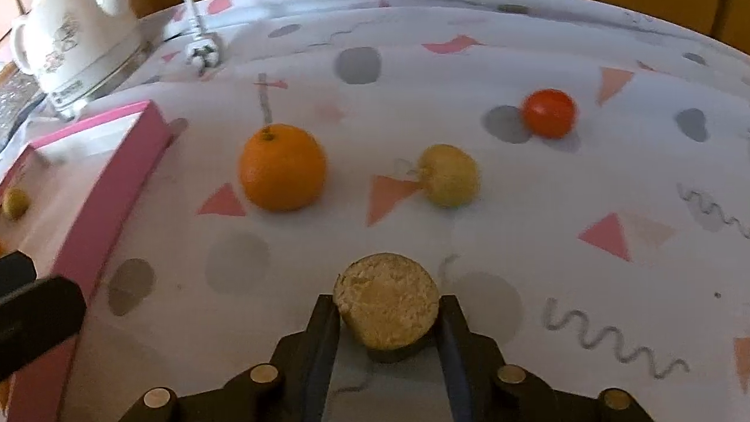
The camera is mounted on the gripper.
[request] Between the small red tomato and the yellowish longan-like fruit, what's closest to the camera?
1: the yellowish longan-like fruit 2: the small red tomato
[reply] 1
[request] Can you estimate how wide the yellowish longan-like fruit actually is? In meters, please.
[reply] 0.028 m.
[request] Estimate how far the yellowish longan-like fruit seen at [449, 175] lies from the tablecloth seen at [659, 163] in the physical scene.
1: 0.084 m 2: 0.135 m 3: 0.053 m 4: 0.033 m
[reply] 2
